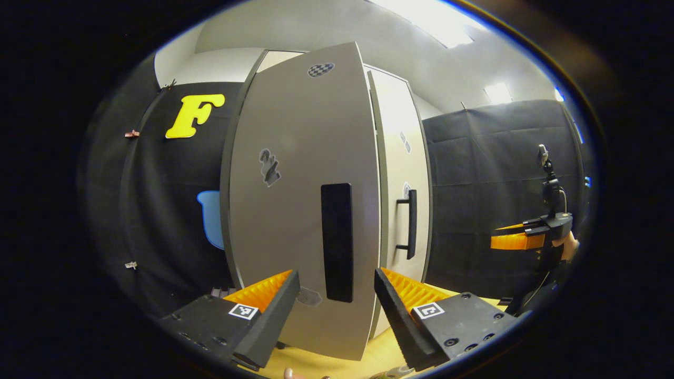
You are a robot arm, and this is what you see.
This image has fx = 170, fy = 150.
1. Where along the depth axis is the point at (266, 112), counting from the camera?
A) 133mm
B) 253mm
B
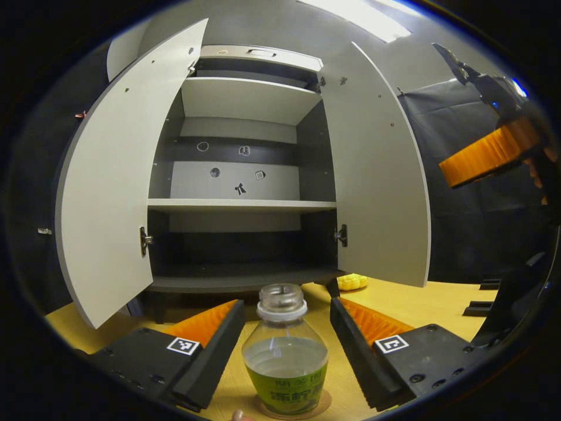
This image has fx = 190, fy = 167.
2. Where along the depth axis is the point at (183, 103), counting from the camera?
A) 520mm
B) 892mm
A
